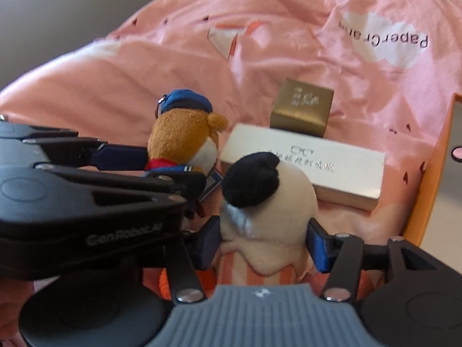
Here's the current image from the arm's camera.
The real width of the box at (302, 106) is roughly 6 centimetres.
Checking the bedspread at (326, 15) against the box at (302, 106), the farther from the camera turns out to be the bedspread.
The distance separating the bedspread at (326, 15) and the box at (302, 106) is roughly 29 centimetres.
